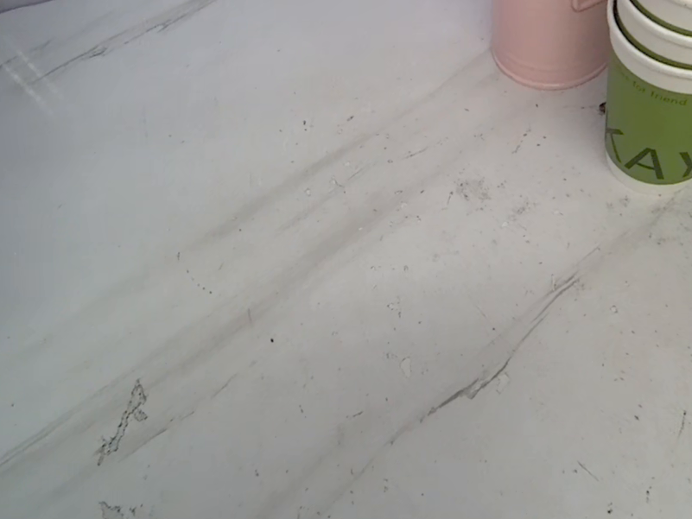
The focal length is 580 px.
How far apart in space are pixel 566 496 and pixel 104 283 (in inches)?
12.62

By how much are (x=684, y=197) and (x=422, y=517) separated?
0.784 ft

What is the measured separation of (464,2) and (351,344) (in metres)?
0.289

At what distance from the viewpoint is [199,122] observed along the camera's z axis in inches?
18.68

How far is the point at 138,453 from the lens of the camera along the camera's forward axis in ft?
1.167

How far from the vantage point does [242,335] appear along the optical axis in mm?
374

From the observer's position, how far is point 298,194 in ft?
1.367

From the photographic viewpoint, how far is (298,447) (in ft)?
1.088

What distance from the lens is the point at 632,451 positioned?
11.16 inches

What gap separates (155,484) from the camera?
344mm

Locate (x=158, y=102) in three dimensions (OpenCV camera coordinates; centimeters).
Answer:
(-14.8, -12.0, 49.8)

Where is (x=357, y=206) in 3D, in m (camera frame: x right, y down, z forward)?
(0.010, -0.034, 0.399)

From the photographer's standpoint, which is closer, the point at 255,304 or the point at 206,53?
the point at 255,304

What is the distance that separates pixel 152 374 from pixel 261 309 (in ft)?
0.243

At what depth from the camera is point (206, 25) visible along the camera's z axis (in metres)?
0.532

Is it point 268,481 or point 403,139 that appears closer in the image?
point 268,481

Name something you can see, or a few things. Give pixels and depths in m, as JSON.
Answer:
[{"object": "table", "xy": [328, 282], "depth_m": 0.376}]
